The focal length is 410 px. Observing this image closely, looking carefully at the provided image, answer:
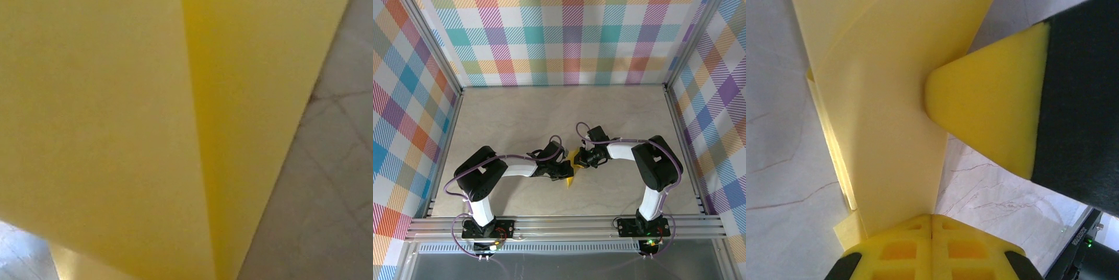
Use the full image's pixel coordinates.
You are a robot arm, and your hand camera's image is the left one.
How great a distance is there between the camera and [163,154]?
0.072 m

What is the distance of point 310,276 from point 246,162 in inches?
0.79

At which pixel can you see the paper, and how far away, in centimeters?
(56,105), 8.2 centimeters

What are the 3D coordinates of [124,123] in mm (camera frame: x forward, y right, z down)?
(74, -11, -3)

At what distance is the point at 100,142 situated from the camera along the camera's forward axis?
79 millimetres

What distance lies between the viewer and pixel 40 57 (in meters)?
0.079

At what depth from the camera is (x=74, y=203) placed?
9.4cm

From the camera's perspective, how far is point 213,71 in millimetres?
60

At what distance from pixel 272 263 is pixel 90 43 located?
0.157ft

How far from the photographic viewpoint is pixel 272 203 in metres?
0.063

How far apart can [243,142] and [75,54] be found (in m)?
0.035

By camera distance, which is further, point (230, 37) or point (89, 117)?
point (89, 117)

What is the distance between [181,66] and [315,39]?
20mm

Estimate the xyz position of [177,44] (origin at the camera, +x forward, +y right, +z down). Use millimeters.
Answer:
(62, -1, -14)

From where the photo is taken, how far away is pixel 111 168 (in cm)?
8.0

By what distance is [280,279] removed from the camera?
6.7cm
